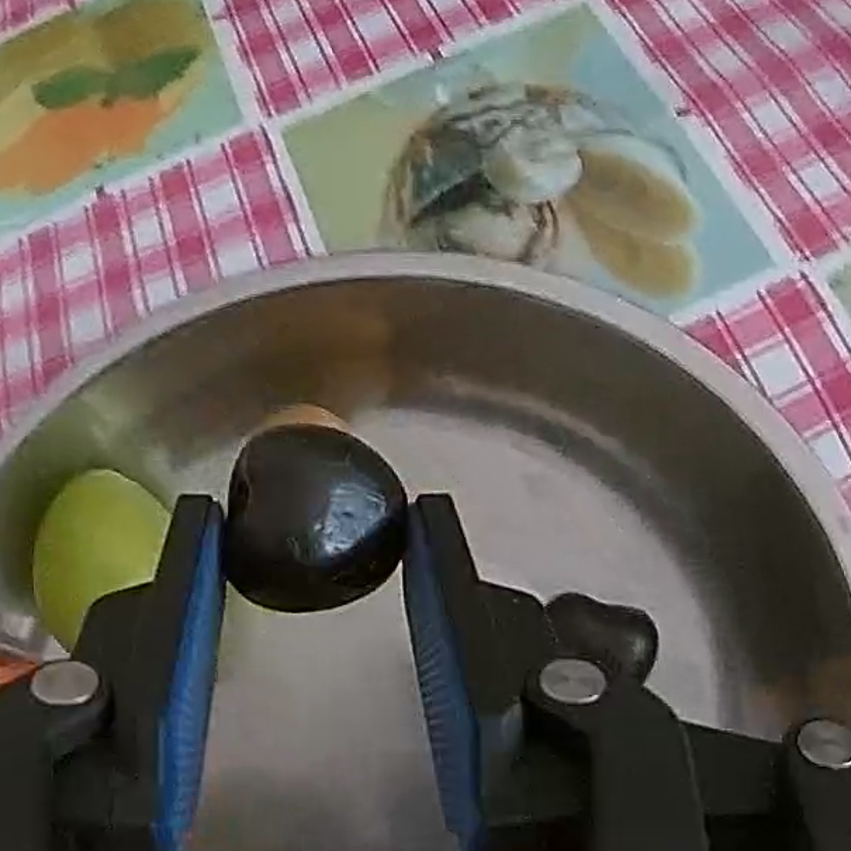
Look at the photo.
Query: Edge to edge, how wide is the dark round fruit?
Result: About 25 mm, judging by the image.
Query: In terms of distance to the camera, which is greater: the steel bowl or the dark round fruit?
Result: That's the steel bowl.
